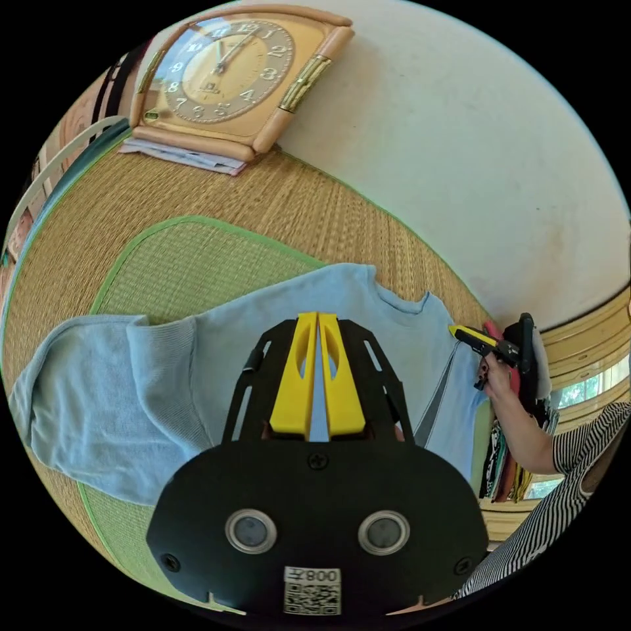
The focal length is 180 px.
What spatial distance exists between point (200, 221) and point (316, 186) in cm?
27.2

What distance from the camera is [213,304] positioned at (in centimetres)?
20.9

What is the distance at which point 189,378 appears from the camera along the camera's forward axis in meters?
0.17

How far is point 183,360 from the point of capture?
16.3 cm

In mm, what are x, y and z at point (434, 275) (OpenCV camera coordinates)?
(373, -146, 508)

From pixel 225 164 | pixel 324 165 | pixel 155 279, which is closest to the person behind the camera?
pixel 155 279

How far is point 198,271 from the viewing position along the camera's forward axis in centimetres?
20.8

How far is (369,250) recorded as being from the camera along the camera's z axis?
14.89 inches

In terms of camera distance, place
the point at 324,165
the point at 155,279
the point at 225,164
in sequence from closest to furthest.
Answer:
the point at 155,279 → the point at 225,164 → the point at 324,165

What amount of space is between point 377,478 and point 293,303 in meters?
0.23

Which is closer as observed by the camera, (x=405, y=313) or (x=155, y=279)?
(x=155, y=279)

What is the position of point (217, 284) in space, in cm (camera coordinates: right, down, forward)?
(-12.8, -4.8, 21.7)

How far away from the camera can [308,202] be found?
0.33 meters

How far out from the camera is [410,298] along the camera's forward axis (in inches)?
15.98

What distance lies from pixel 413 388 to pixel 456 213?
0.50 m

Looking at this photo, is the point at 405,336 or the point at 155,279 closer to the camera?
the point at 155,279

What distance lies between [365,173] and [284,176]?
0.660ft

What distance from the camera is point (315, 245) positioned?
1.014 feet

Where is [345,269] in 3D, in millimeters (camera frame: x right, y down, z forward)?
(48, -86, 301)

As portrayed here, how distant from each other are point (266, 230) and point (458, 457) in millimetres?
742

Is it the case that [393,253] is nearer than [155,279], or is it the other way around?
[155,279]

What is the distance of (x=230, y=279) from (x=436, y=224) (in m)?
0.58

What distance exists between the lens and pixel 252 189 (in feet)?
0.92
